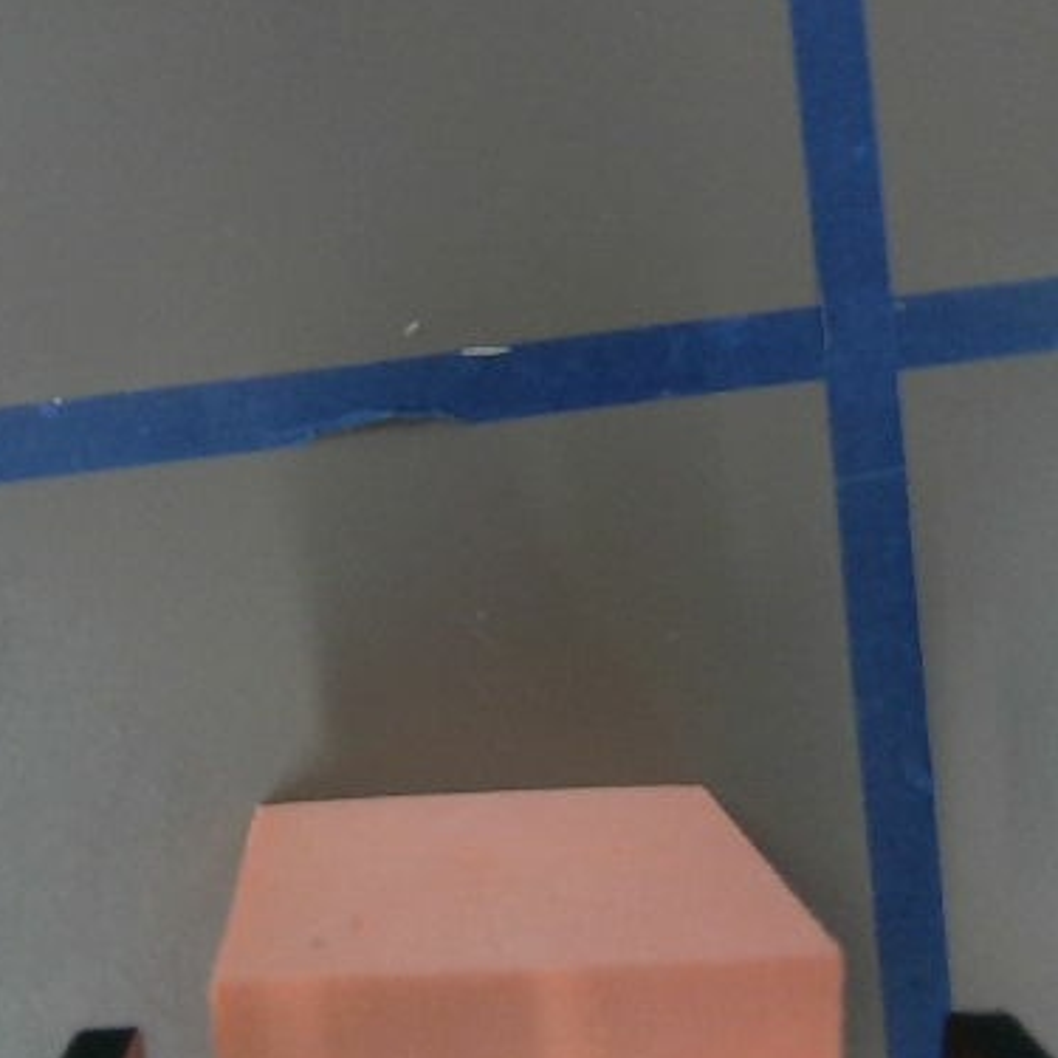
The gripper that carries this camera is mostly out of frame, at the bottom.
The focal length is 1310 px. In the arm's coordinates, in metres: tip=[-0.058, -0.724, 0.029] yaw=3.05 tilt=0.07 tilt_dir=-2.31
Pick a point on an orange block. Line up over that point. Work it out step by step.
Orange block: at (523, 1019)
Going straight down, the gripper lands at: (535, 1051)
Offset right in the picture ≈ -0.005 m
Offset up in the picture ≈ 0.018 m
Picture right, in the arm's axes = (cos(yaw), sin(yaw)) = (cos(3.05), sin(3.05)) = (-0.996, 0.091)
Picture up, in the arm's axes = (-sin(yaw), cos(yaw)) = (-0.091, -0.996)
Move = offset right × picture right + offset up × picture up = -0.005 × (-0.996, 0.091) + 0.018 × (-0.091, -0.996) = (0.003, -0.018) m
New position = tip + move = (-0.058, -0.724) + (0.003, -0.018) = (-0.055, -0.742) m
Length of the move = √(0.003² + (-0.018)²) = 0.018 m
Already lined up (within 0.02 m)? 0.018 < 0.02, so yes
